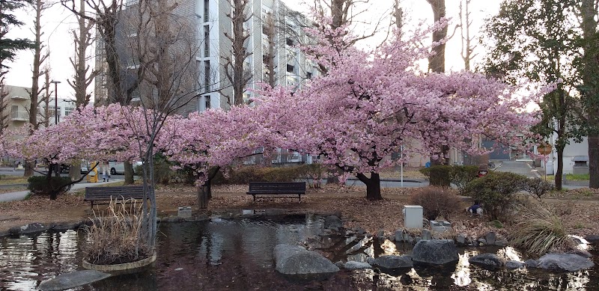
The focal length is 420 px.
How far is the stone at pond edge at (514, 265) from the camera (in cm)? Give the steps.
Edges: (504, 264), (524, 265)
Actual size ≈ 31.1 cm
Size in pixels = sqrt((524 - 504)^2 + (265 - 264)^2) = 20 px
Distance from the camera = focal length * actual size / size in pixels = 420 * 31.1 / 20 = 653.1 cm
